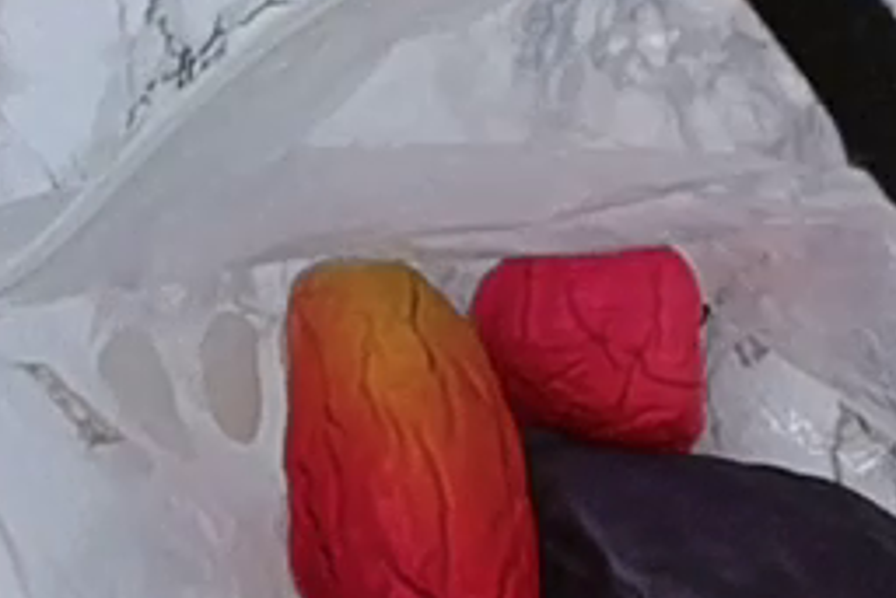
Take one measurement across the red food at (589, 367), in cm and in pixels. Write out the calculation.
True size ≈ 4.6 cm
Edge pixels: (589, 257), (589, 438)
Size in pixels = 438 - 257 = 181 px
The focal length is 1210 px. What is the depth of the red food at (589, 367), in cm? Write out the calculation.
Depth = focal length · true size / size in pixels = 1210 · 4.6 / 181 = 30.8 cm
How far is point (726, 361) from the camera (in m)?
0.349
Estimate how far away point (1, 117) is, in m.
0.370
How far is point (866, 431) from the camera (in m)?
0.343
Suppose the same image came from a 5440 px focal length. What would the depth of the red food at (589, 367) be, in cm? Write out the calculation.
Depth = focal length · true size / size in pixels = 5440 · 4.6 / 181 = 138.3 cm
